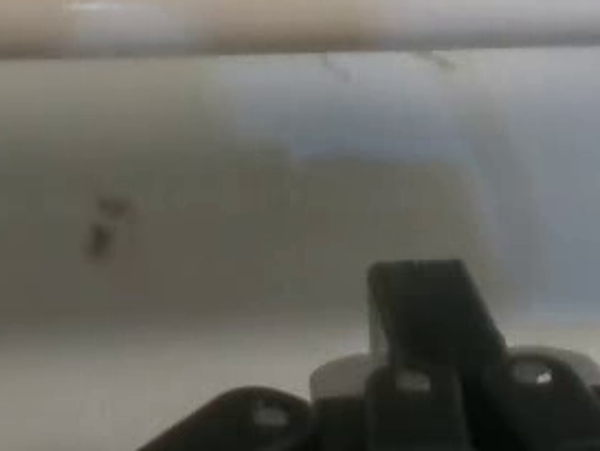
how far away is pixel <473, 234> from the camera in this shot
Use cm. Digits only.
30.5
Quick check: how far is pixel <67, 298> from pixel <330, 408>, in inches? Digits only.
5.8
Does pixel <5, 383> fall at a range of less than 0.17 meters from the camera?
no
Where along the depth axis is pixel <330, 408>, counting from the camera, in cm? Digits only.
14.3
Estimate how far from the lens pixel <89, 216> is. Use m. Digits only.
0.289
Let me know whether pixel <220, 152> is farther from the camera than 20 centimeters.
yes
